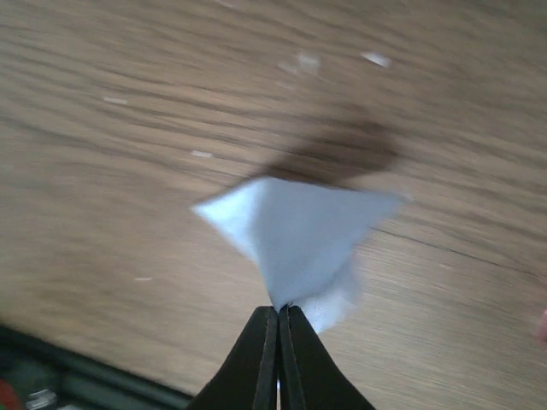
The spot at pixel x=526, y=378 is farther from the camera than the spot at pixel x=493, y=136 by 2.9 cm.
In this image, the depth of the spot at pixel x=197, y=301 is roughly 24.5 cm.
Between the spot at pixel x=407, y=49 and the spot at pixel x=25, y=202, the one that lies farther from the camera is the spot at pixel x=25, y=202.
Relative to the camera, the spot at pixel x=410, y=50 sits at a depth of 17.4 cm.
